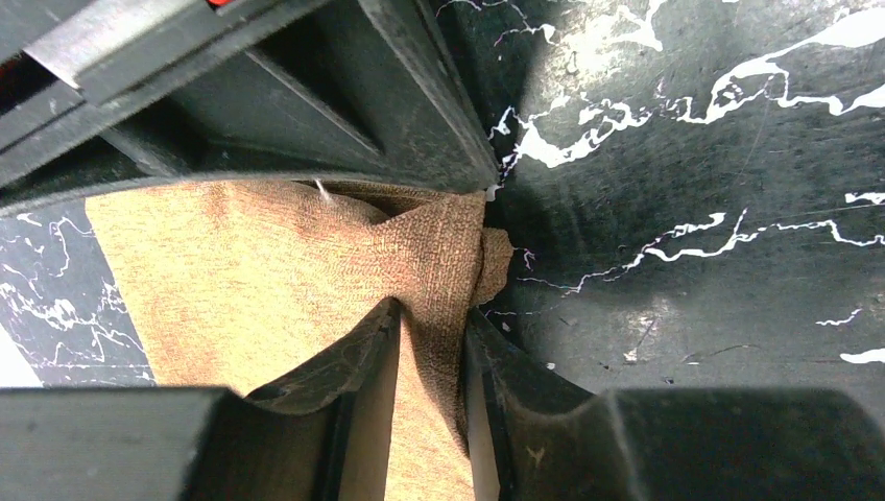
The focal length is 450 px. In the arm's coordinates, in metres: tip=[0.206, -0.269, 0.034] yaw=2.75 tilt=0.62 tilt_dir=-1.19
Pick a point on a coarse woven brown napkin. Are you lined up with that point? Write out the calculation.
Coarse woven brown napkin: pixel (256, 263)
Spot straight below the gripper: (427, 308)
Offset right in the image ≈ -0.086 m
Offset up in the image ≈ -0.006 m, after correcting for the viewing angle (in raw pixels, the point is above the landing spot)
Image right, in the arm's axes = (cos(yaw), sin(yaw)) = (cos(2.75), sin(2.75)) = (-0.924, 0.382)
Image up, in the arm's axes = (-sin(yaw), cos(yaw)) = (-0.382, -0.924)
Move = offset right × image right + offset up × image up = -0.086 × (-0.924, 0.382) + (-0.006) × (-0.382, -0.924) = (0.082, -0.027) m
Target = tip + move = (0.206, -0.269) + (0.082, -0.027) = (0.288, -0.296) m
Length of the move = √(0.082² + (-0.027)²) = 0.086 m
Lined up (within 0.02 m)? 0.086 ≥ 0.02, so no
